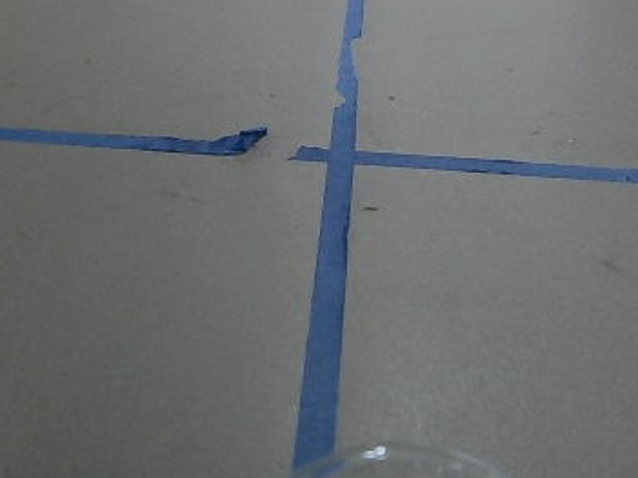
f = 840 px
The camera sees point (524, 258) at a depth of 28.9 centimeters.
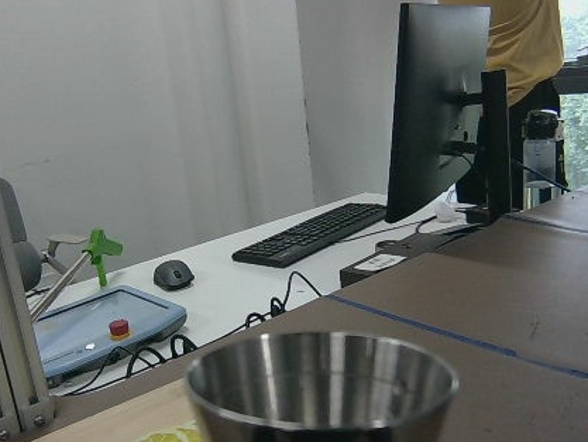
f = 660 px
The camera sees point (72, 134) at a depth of 256.6 centimeters.
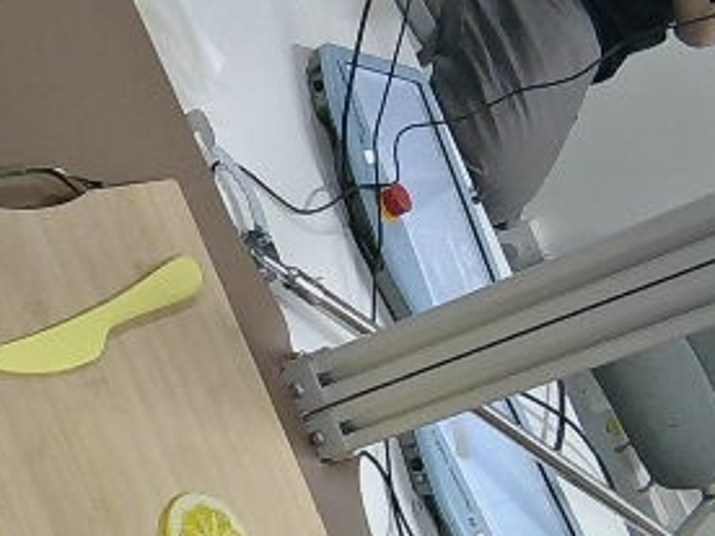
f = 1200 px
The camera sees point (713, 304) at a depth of 62.5 centimeters.
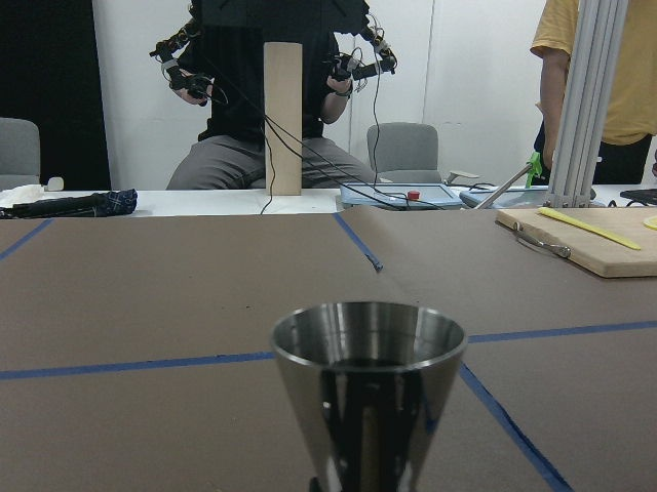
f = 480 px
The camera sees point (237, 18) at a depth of 117.0 centimeters.
